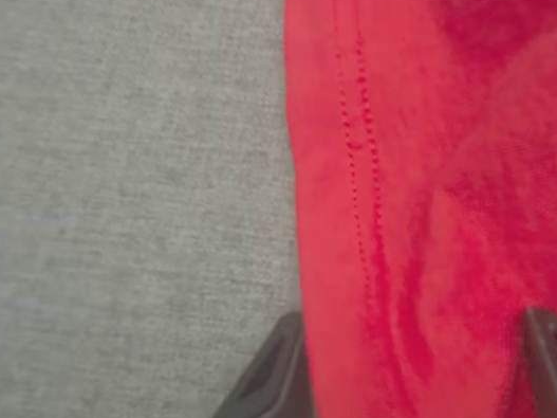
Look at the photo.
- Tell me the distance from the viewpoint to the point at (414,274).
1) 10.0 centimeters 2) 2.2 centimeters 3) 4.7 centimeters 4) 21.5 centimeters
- 1
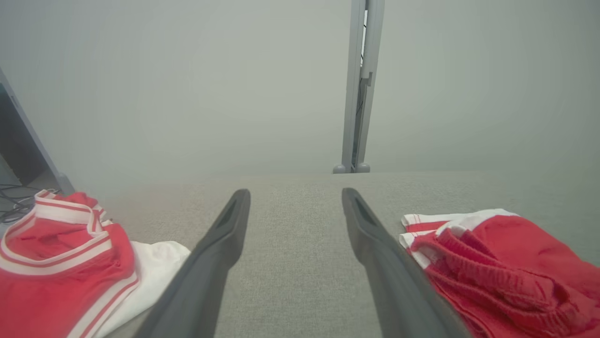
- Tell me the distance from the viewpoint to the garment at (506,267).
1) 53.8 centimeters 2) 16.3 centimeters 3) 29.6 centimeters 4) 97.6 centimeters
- 2
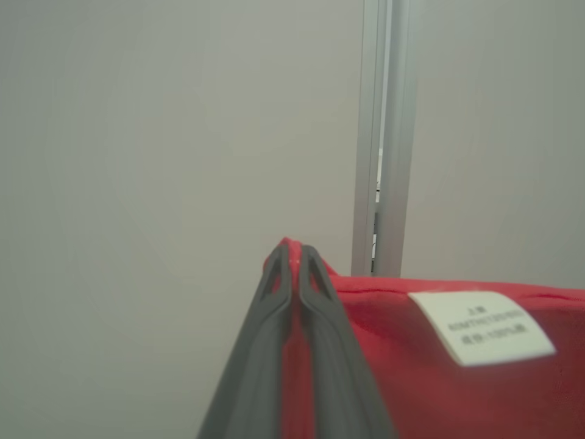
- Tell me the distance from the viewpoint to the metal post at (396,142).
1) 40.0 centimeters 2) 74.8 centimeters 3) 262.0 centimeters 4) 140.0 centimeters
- 1
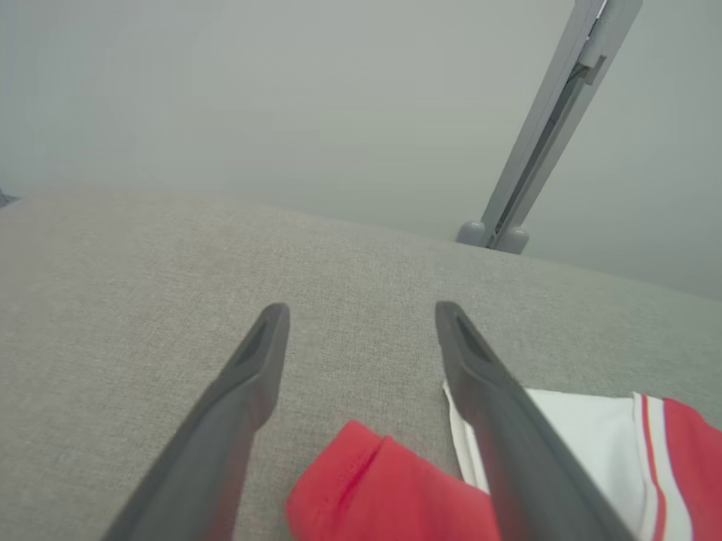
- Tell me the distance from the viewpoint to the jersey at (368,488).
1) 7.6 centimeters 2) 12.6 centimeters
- 2
